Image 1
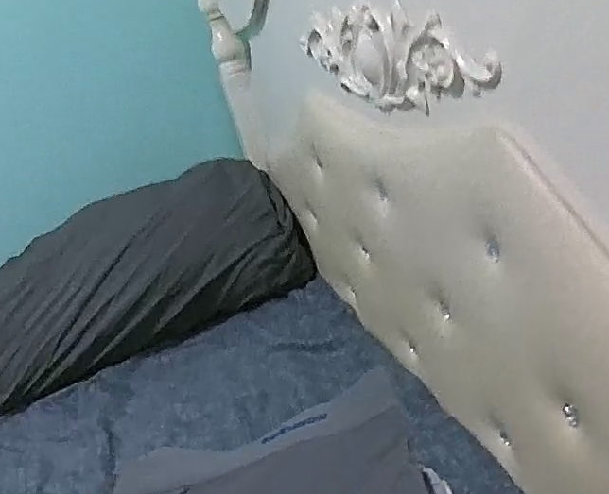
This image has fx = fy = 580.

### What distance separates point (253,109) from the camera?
1.054 m

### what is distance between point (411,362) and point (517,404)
0.218 m

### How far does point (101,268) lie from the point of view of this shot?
0.906 m

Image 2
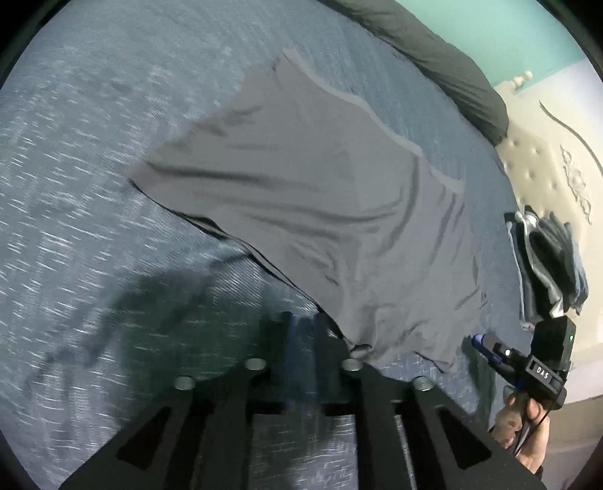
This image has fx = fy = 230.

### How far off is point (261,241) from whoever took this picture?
0.113 m

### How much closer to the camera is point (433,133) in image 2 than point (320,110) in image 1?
0.367 m

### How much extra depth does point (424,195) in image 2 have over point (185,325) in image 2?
0.133 m

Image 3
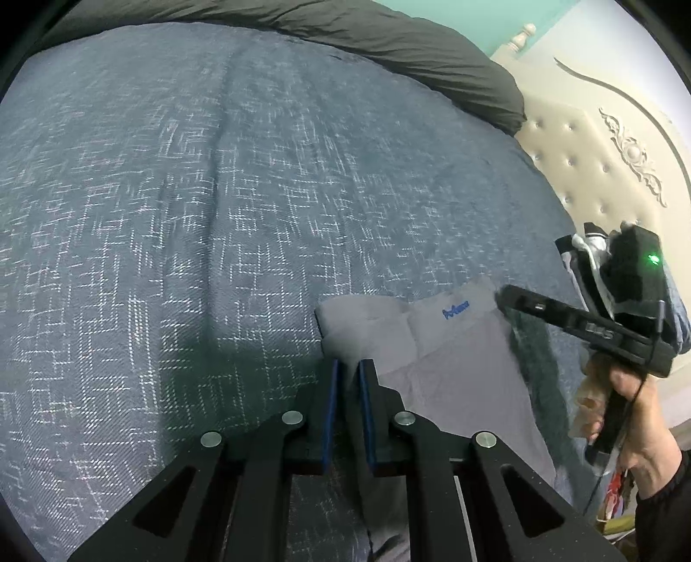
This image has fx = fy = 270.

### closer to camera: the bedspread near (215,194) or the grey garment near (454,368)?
the bedspread

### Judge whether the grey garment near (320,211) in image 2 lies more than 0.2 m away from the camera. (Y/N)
N

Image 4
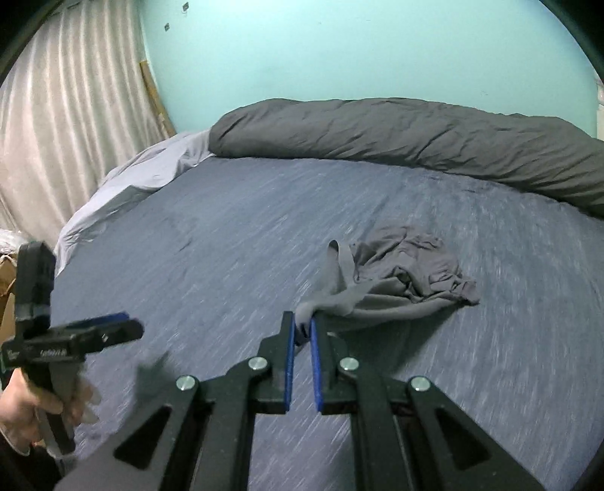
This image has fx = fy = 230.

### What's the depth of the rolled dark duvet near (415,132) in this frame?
0.511 m

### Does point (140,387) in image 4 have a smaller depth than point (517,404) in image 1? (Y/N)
Y

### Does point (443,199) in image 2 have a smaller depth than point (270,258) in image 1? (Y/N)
Y

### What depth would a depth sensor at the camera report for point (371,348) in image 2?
0.136 m

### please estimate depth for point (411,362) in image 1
0.659 m

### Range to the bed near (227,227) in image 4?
0.484 m

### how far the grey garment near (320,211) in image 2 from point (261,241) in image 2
0.043 m

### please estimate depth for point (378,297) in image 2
0.147 m

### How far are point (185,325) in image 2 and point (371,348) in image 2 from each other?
0.109 m

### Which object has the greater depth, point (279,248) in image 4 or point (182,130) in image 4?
point (182,130) in image 4

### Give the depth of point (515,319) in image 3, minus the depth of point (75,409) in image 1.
-0.623 m

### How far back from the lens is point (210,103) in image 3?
0.139 m

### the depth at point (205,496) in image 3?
0.039 m

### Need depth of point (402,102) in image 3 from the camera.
0.330 m

